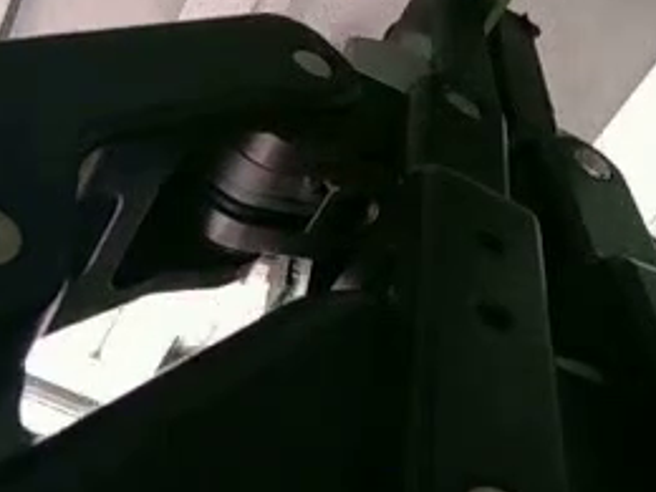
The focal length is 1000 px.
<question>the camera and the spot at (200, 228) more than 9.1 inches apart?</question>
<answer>Nope.</answer>
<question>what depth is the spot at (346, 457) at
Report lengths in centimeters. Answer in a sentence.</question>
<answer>The distance between the lens and the spot at (346, 457) is 7.7 centimeters.</answer>
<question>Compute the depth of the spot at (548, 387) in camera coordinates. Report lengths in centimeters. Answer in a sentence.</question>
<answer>From where the picture was taken, the spot at (548, 387) is about 8.2 centimeters away.</answer>
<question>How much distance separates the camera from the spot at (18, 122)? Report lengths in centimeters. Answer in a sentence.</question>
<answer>The camera is separated from the spot at (18, 122) by 8.8 centimeters.</answer>
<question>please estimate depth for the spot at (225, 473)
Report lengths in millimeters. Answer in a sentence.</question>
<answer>The range from the camera to the spot at (225, 473) is 72 millimeters.</answer>
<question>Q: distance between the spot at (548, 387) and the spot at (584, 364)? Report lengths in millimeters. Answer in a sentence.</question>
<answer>The spot at (548, 387) and the spot at (584, 364) are 23 millimeters apart.</answer>
